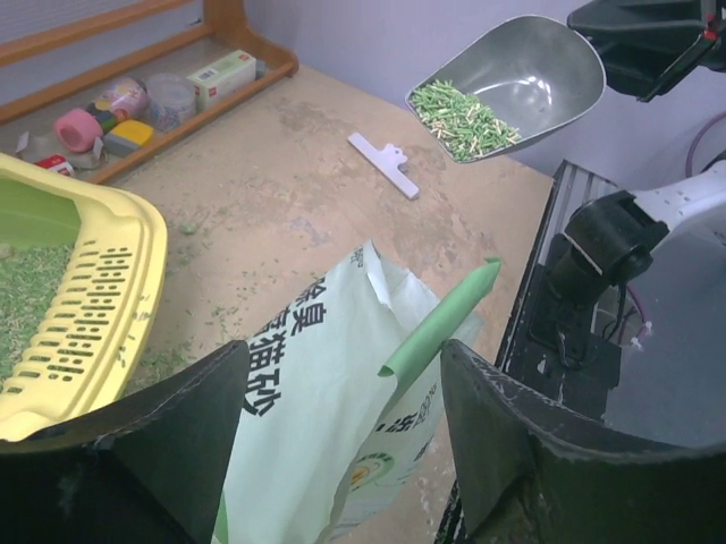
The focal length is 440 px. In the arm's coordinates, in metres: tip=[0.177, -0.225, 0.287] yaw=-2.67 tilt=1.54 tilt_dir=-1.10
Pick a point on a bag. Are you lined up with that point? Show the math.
Bag: at (344, 410)
Where the gripper would land if lowered straight down: (316, 447)
Gap right in the picture: about 0.012 m
Gap up in the picture: about 0.014 m
Picture right, in the arm's axes = (cos(yaw), sin(yaw)) = (cos(-2.67), sin(-2.67)) = (-0.891, -0.454)
Picture up, in the arm's axes = (-sin(yaw), cos(yaw)) = (0.454, -0.891)
Move = gap right * picture right + gap up * picture up = 0.012 * (-0.891, -0.454) + 0.014 * (0.454, -0.891) = (-0.004, -0.018) m
Target = tip + move = (0.177, -0.225) + (-0.004, -0.018) = (0.173, -0.243) m
Distance to move = sqrt((-0.004)^2 + (-0.018)^2) = 0.018 m
Lined up (within 0.02 m)? 0.018 < 0.02, so yes
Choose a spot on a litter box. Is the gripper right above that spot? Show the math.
Litter box: at (82, 356)
Where the gripper would land if lowered straight down: (316, 447)
Gap right in the picture: about -0.162 m
Gap up in the picture: about 0.079 m
Picture right, in the arm's axes = (cos(yaw), sin(yaw)) = (cos(-2.67), sin(-2.67)) = (-0.891, -0.454)
Picture up, in the arm's axes = (-sin(yaw), cos(yaw)) = (0.454, -0.891)
Move = gap right * picture right + gap up * picture up = -0.162 * (-0.891, -0.454) + 0.079 * (0.454, -0.891) = (0.180, 0.003) m
Target = tip + move = (0.177, -0.225) + (0.180, 0.003) = (0.357, -0.222) m
Distance to move = sqrt(0.180^2 + 0.003^2) = 0.180 m
Lined up (within 0.02 m)? 0.180 >= 0.02, so no
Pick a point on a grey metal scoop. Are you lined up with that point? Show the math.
Grey metal scoop: at (530, 68)
Where the gripper would land if lowered straight down: (316, 447)
Gap right in the picture: about 0.119 m
Gap up in the picture: about 0.224 m
Picture right, in the arm's axes = (cos(yaw), sin(yaw)) = (cos(-2.67), sin(-2.67)) = (-0.891, -0.454)
Picture up, in the arm's axes = (-sin(yaw), cos(yaw)) = (0.454, -0.891)
Move = gap right * picture right + gap up * picture up = 0.119 * (-0.891, -0.454) + 0.224 * (0.454, -0.891) = (-0.004, -0.254) m
Target = tip + move = (0.177, -0.225) + (-0.004, -0.254) = (0.173, -0.479) m
Distance to move = sqrt((-0.004)^2 + (-0.254)^2) = 0.254 m
Lined up (within 0.02 m)? 0.254 >= 0.02, so no
